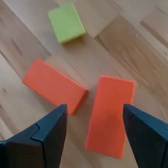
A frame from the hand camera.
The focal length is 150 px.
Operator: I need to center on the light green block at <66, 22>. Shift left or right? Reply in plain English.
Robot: Aligning the TCP with the light green block at <66, 22> requires a shift to the left.
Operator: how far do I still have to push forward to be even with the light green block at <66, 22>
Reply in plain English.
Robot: The fingertips would draw level with the light green block at <66, 22> after a forward move of 6.5 centimeters.
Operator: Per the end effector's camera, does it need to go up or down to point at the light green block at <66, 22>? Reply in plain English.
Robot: For the jaws to point directly at the light green block at <66, 22>, the camera frame direction is up.
